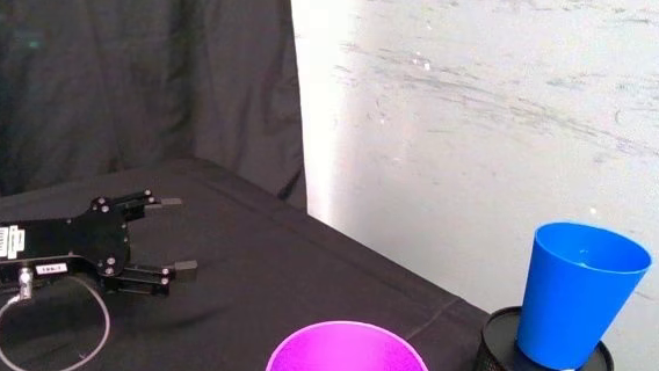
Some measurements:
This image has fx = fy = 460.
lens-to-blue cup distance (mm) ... 249
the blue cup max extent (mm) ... 94
